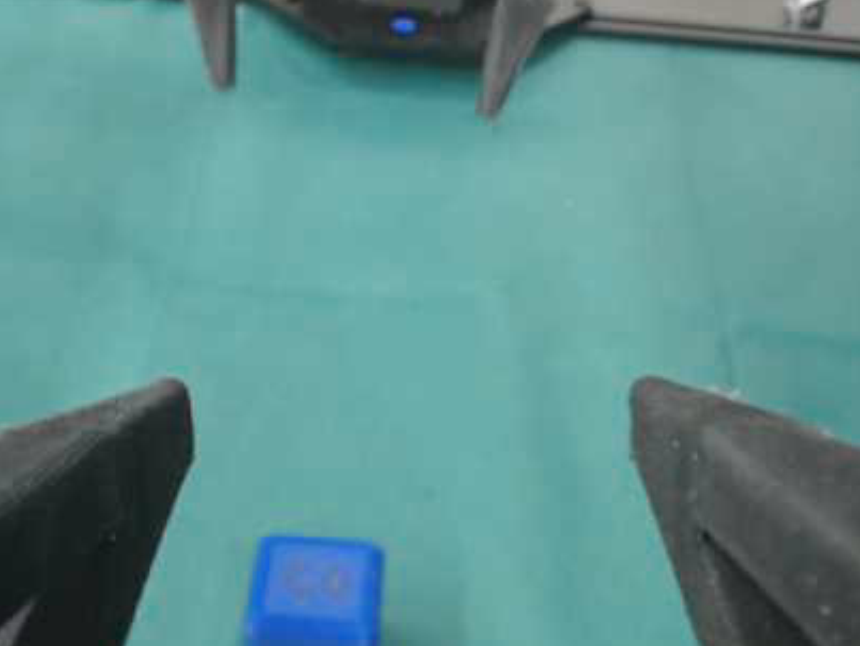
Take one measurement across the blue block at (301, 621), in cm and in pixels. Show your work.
Physical size ≈ 3.8 cm
Edge pixels: (247, 619), (379, 625)
Size in the image = sqrt((379 - 247)^2 + (625 - 619)^2) = 132 px
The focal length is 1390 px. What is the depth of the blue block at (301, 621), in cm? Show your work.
Depth = focal length * physical size / size in the image = 1390 * 3.8 / 132 = 40.0 cm
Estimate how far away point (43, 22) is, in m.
0.697
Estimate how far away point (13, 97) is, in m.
0.646
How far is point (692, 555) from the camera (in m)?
0.138
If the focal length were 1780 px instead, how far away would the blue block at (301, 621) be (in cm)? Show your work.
Depth = focal length * physical size / size in the image = 1780 * 3.8 / 132 = 51.2 cm
